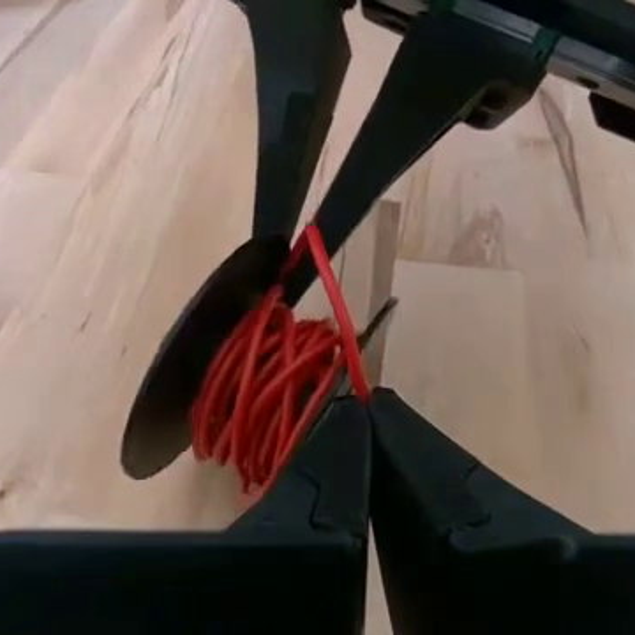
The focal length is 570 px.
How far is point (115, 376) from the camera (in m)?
0.185
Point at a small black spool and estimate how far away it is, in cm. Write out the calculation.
Pixel: (157, 429)
Edges: (131, 476), (259, 237)
Apparent size = √((259 − 131)² + (476 − 237)²) = 271 px
Real size ≈ 5.8 cm
Depth = focal length × real size ÷ apparent size = 570 × 5.8 ÷ 271 = 12.2 cm
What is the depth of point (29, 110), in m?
0.279
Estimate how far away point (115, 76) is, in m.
0.294
